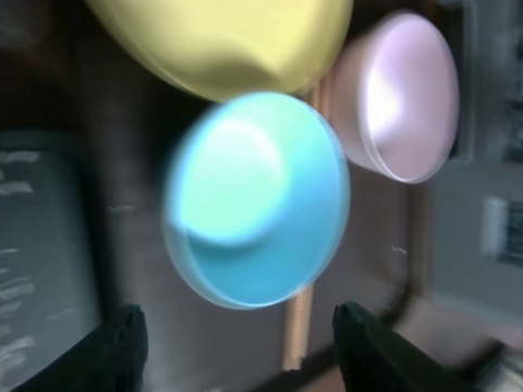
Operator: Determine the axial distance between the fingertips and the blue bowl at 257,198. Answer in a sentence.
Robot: Ignoring sideways offset, the blue bowl at 257,198 is ahead of the fingertips along the gripper's pointing direction by 5.9 in.
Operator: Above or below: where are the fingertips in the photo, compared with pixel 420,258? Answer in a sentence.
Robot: In the photo, the fingertips are below pixel 420,258.
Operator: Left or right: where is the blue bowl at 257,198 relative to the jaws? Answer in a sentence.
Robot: The blue bowl at 257,198 is positioned to the gripper's right.
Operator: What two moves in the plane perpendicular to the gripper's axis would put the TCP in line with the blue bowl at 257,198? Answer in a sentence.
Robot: The alignment correction needed for the blue bowl at 257,198 in the gripper frame is 0.6 in right and 1.5 in down.
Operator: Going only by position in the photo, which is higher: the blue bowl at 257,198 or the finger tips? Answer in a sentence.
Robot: In the photo, the blue bowl at 257,198 appears higher than the finger tips.
